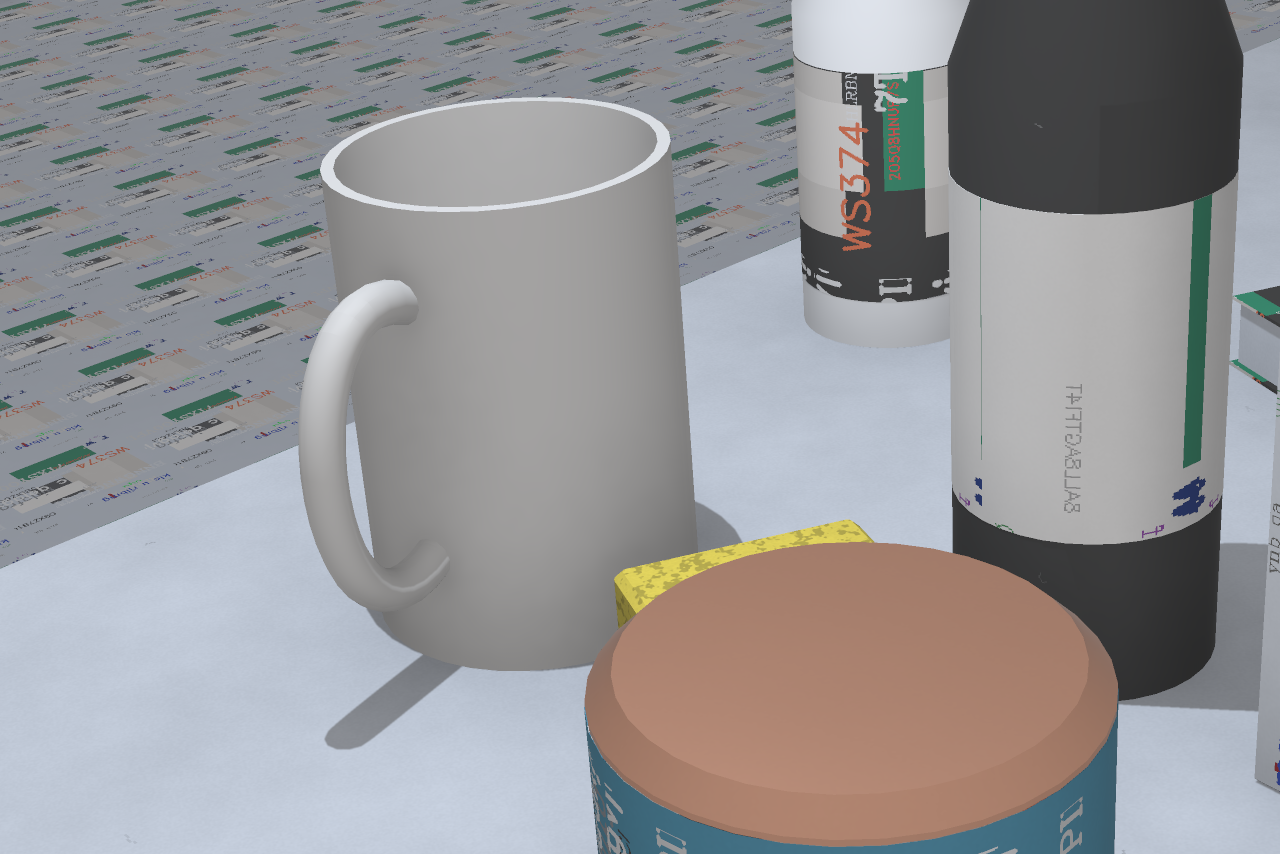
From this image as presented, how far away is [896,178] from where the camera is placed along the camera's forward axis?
0.649m

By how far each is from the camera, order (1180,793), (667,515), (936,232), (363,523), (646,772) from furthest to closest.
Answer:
(936,232) → (363,523) → (667,515) → (1180,793) → (646,772)

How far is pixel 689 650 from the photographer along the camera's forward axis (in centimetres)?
31.2

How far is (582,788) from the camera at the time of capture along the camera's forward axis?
0.475 meters

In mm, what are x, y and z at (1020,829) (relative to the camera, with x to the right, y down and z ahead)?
(48, 51, 282)

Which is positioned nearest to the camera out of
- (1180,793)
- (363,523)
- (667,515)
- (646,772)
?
(646,772)

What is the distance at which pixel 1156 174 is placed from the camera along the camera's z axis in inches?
17.26

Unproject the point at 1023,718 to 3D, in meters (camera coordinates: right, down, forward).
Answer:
(0.050, 0.038, 0.291)

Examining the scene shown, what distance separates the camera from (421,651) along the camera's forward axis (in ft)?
1.737

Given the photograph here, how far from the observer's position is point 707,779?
0.284m

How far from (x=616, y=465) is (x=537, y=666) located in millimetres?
53

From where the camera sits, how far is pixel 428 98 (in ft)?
11.263

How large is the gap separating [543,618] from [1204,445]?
0.154 metres

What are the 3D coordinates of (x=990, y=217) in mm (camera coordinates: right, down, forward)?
(72, -43, 454)

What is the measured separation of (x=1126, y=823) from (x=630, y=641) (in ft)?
0.575

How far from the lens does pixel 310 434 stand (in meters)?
0.466

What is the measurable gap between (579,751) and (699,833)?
0.205m

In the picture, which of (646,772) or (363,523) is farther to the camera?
(363,523)

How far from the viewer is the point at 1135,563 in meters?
0.476

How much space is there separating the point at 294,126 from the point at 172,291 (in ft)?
2.152

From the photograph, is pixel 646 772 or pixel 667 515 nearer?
pixel 646 772

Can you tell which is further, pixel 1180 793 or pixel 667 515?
pixel 667 515

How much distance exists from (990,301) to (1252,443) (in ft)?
0.550
